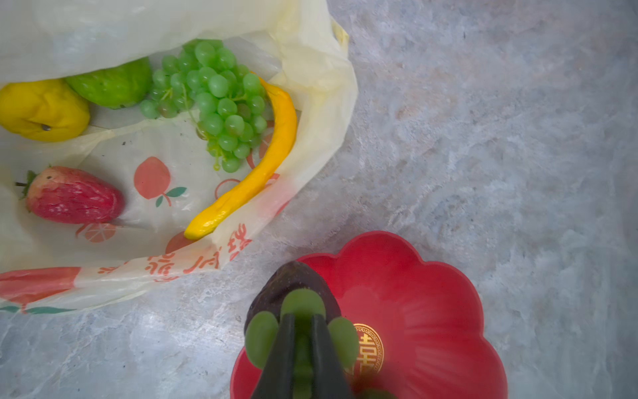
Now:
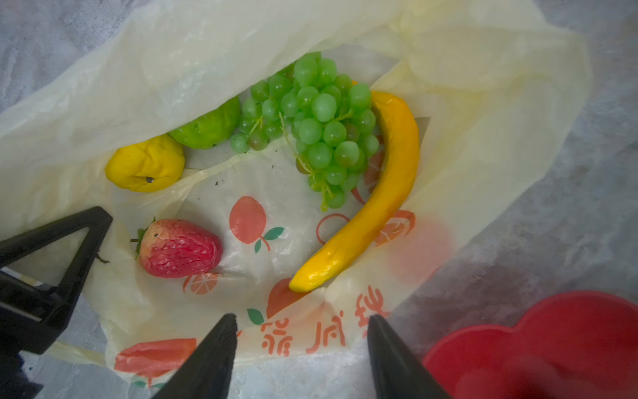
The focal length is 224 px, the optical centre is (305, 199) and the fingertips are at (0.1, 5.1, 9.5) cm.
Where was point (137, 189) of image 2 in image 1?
[31, 136]
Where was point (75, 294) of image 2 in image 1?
out of view
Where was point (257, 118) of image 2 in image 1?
[167, 88]
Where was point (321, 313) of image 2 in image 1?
[206, 251]
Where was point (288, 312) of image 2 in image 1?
[178, 251]
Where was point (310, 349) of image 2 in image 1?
[187, 270]
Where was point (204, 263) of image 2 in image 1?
[101, 211]
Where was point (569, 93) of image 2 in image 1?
[350, 96]
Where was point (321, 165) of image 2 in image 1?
[214, 132]
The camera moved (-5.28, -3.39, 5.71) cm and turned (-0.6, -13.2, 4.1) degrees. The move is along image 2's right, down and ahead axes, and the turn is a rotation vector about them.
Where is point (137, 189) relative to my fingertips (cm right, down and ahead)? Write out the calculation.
Same point in image 1: (31, 136)
Lens distortion: small, but non-square pixels can throw off triangulation
Estimated depth ≈ 20.8 cm
Right of the camera = (x − centre x) × depth ÷ focal length = (137 − 305) × 20.8 ÷ 224 = -15.6 cm
Down from the camera = (y − centre y) × depth ÷ focal length = (189 − 199) × 20.8 ÷ 224 = -0.9 cm
From the fingertips = (right, down, depth) − fingertips = (-15.6, -0.9, 20.8) − (0.1, 5.1, 9.5) = (-15.7, -6.0, 11.3) cm
Between the fingers? no
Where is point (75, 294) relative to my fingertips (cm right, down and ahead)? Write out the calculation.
Same point in image 1: out of view, so can't triangulate
Estimated depth ≈ 15.7 cm
Right of the camera ≈ -16.1 cm
Down from the camera ≈ 6.2 cm
From the fingertips = (right, down, depth) − fingertips = (-16.1, 6.2, 15.7) − (0.1, 5.1, 9.5) = (-16.2, 1.1, 6.2) cm
Between the fingers? no
